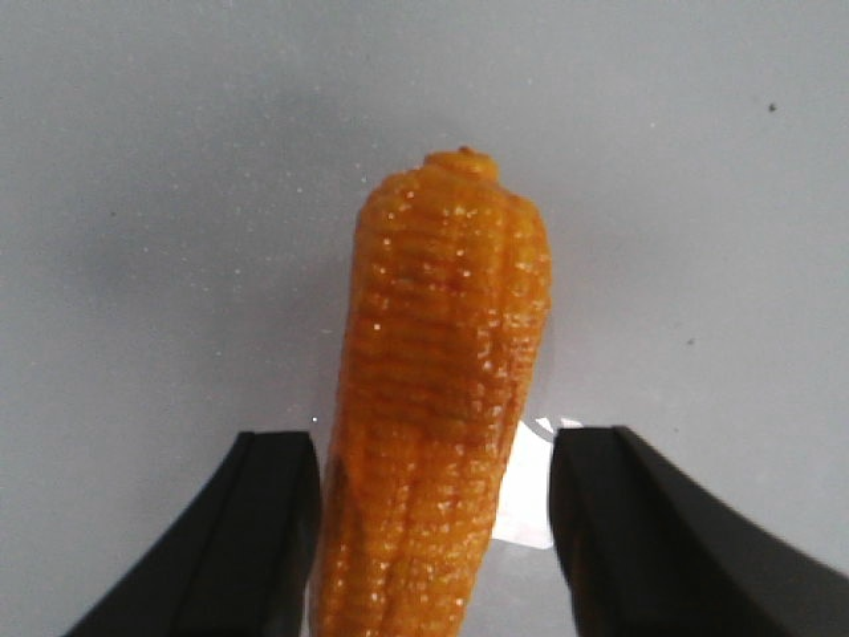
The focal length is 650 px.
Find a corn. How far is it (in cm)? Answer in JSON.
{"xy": [453, 262], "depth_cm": 13.3}
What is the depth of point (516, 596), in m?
0.185
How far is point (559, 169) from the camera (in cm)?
17.2
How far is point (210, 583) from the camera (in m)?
0.076
